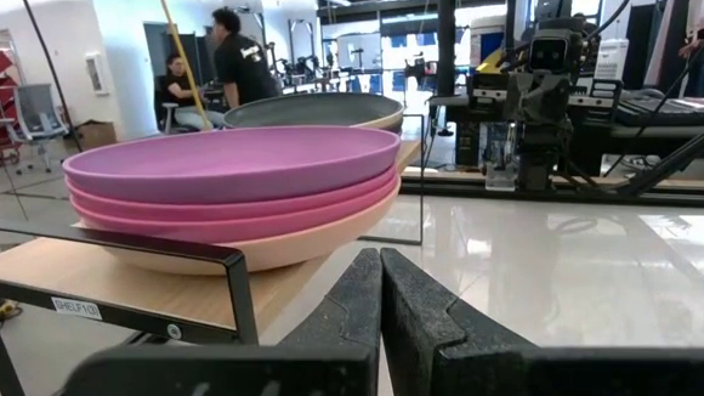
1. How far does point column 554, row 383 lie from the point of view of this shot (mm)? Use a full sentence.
The estimated depth of point column 554, row 383 from the camera is 35 mm.
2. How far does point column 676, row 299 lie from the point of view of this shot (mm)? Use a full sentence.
The estimated depth of point column 676, row 299 from the camera is 410 mm.
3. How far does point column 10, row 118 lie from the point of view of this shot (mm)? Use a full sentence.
The estimated depth of point column 10, row 118 from the camera is 4625 mm.
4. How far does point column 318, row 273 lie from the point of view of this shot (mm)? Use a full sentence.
The estimated depth of point column 318, row 273 from the camera is 510 mm.
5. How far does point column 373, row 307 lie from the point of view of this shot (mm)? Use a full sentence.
The estimated depth of point column 373, row 307 from the camera is 71 mm.
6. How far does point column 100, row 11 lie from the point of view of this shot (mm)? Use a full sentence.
The estimated depth of point column 100, row 11 from the camera is 5134 mm.
